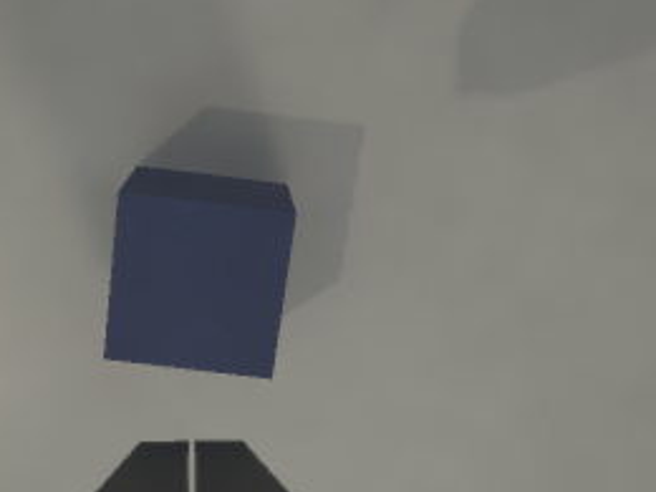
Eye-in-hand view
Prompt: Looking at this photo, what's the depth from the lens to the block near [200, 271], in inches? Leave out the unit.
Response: 9.2

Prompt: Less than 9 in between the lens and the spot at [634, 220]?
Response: no

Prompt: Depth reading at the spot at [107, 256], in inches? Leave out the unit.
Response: 10.9

